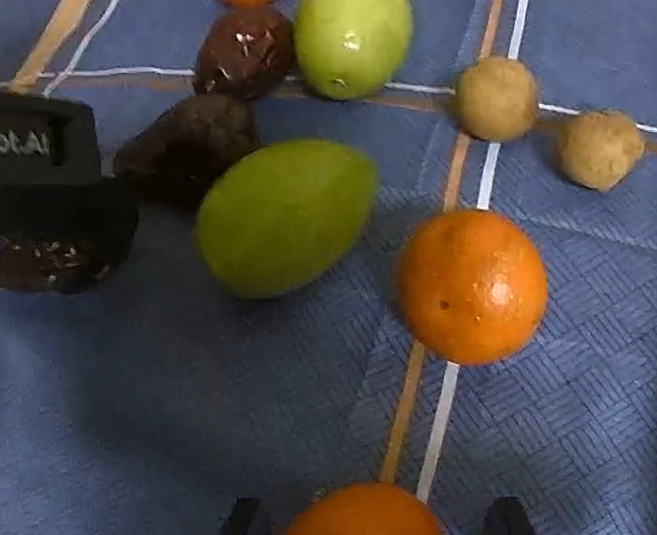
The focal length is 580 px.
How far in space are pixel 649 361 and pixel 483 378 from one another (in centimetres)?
4.4

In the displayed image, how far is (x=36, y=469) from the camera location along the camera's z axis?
0.158 meters

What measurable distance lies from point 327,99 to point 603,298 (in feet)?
0.364

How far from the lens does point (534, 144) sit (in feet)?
0.543

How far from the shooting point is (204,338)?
0.162 m

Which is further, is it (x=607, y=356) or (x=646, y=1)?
(x=646, y=1)

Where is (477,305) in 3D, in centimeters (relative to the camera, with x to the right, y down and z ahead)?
(3.1, 0.8, 11.9)

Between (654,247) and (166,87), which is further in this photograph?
(166,87)

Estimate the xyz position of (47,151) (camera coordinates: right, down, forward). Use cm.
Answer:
(-5.2, -2.3, 9.7)

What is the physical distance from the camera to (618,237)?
0.477ft

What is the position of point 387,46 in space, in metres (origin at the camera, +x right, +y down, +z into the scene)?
(0.017, -0.069, 0.169)

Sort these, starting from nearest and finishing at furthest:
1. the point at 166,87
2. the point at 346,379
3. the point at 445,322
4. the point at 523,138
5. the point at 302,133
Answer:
the point at 445,322 → the point at 346,379 → the point at 523,138 → the point at 302,133 → the point at 166,87

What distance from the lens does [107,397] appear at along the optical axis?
16.2cm

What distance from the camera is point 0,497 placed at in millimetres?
157

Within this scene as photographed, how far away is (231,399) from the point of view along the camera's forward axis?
0.496ft

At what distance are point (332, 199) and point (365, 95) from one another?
62 mm

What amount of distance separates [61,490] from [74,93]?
0.173 m

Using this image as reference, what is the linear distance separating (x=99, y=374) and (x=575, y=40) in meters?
0.194

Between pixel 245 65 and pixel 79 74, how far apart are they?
11.5 centimetres

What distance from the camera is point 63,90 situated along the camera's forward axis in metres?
0.241

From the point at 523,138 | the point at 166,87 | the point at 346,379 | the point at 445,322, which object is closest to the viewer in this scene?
the point at 445,322

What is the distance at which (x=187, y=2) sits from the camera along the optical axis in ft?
0.802
